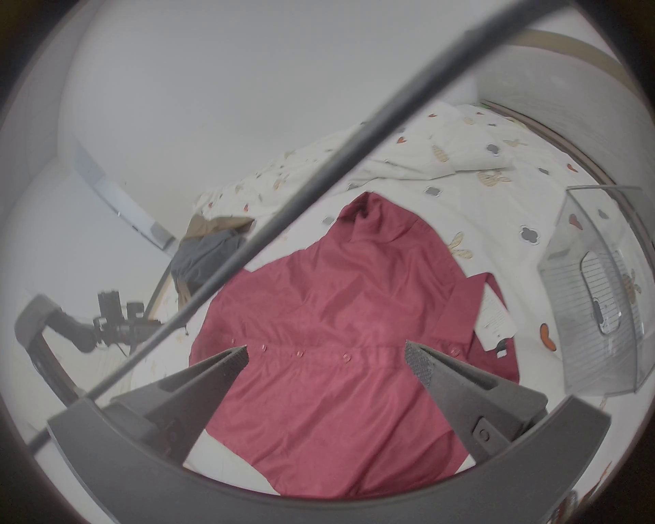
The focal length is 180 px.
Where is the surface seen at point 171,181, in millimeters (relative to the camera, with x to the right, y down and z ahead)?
(-1293, -668, 1093)

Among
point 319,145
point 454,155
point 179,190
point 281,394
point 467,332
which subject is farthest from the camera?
point 179,190

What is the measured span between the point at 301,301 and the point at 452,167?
18.66 inches

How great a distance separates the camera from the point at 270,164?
0.958 m

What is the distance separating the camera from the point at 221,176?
1.083m

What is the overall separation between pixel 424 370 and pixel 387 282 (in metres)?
0.225

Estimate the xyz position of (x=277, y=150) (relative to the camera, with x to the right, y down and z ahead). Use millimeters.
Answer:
(-295, -662, 930)

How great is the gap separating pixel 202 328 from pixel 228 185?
987mm

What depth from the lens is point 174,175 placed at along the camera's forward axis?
3.437ft

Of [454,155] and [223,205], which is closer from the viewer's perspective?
[454,155]

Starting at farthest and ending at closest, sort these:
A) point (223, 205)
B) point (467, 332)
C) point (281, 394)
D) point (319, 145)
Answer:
point (223, 205)
point (319, 145)
point (281, 394)
point (467, 332)

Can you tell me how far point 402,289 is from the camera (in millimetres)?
268

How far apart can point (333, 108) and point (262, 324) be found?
1002mm

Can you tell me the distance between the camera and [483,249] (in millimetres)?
240

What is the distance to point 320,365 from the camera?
0.251m

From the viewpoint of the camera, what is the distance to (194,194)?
1.219 m

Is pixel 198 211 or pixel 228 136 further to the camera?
pixel 198 211

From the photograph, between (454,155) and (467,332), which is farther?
(454,155)

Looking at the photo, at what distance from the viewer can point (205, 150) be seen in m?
0.909

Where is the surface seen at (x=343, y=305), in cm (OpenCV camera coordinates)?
(2.8, 7.3, 29.3)

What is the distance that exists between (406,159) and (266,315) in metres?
0.514

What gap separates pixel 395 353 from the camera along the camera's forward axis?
21.4 cm

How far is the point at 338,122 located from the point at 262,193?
551 mm
